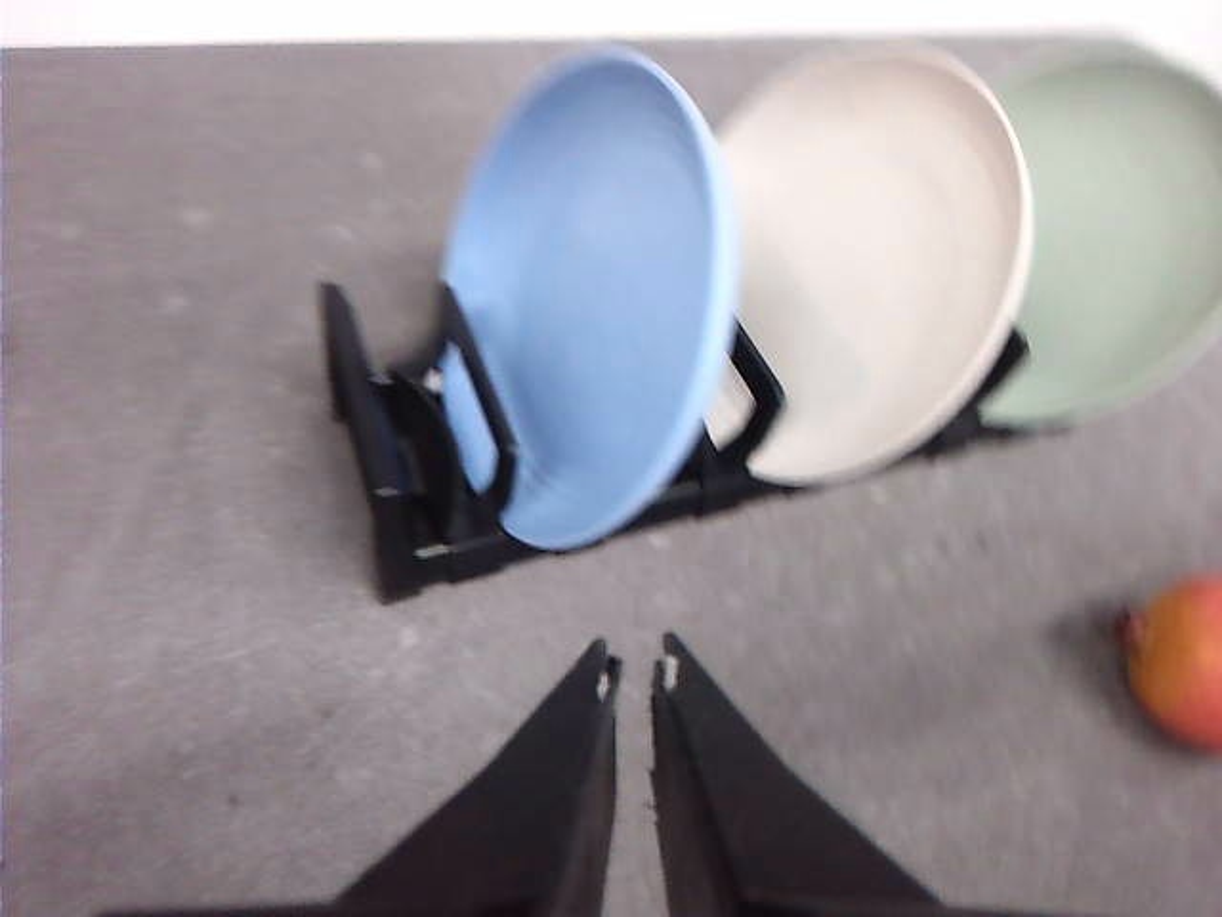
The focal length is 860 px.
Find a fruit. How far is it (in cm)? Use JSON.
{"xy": [1173, 639], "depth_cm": 37.6}
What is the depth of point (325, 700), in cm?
34.7
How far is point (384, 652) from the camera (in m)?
0.363
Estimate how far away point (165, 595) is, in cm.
36.1
